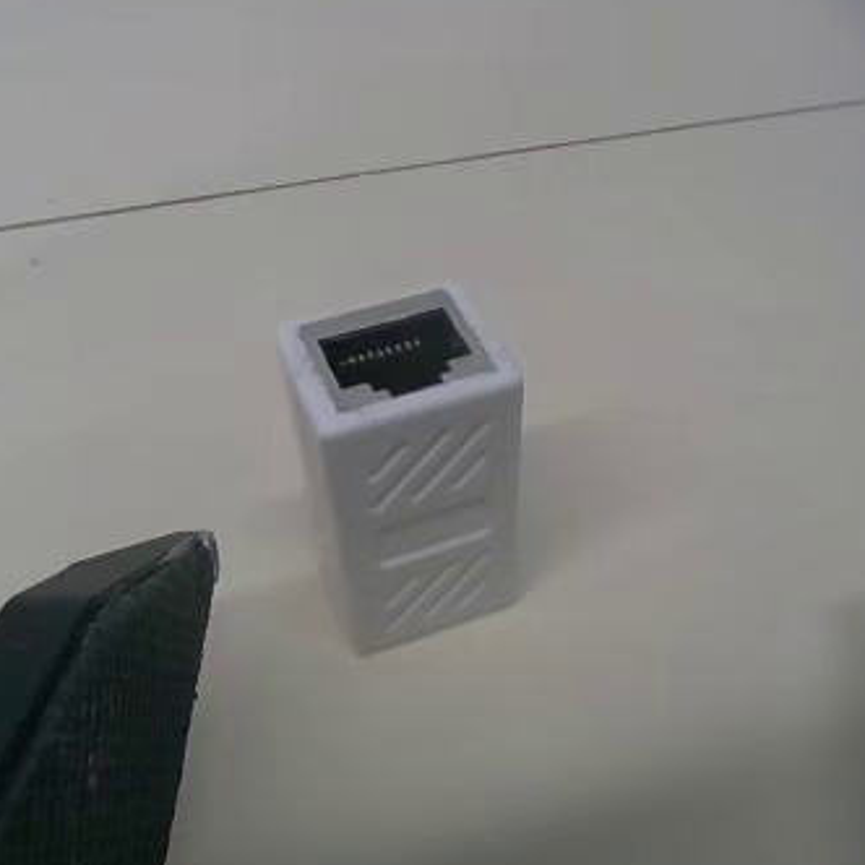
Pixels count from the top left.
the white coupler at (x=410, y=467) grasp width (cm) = 2.0
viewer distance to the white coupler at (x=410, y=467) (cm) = 9.9
